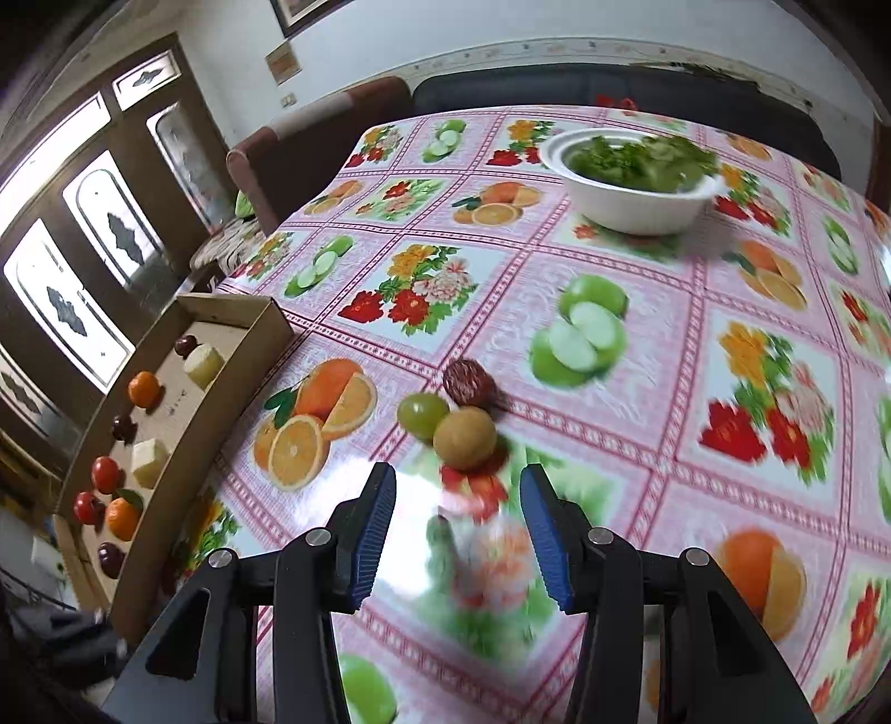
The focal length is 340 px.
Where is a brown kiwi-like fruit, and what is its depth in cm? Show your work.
Pixel: (465, 438)
Endpoints: (442, 462), (488, 415)
Size in the image = sqrt((488 - 442)**2 + (462 - 415)**2) = 66 px
Actual size ~ 2.8 cm
Distance = focal length * actual size / size in the image = 340 * 2.8 / 66 = 14.4 cm
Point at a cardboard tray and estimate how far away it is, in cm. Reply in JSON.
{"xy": [245, 356], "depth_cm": 20.3}
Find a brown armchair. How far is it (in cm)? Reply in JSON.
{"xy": [290, 161], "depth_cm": 102.5}
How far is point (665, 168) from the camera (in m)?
0.18
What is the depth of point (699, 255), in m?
0.19
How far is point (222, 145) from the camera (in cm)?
203.9
